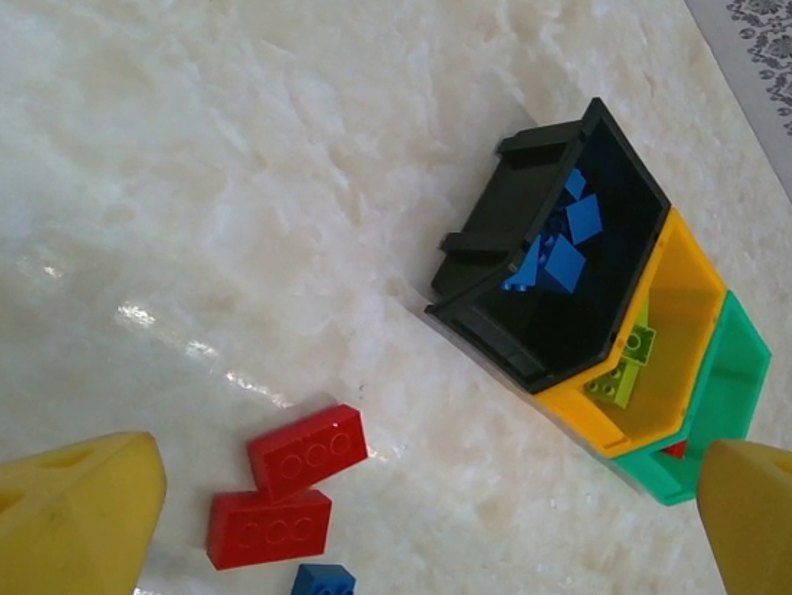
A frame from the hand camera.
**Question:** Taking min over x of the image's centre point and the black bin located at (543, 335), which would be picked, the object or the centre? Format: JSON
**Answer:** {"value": "the centre"}

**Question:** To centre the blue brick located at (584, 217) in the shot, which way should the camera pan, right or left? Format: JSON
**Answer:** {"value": "right"}

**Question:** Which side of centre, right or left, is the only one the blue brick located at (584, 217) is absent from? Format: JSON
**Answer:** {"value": "left"}

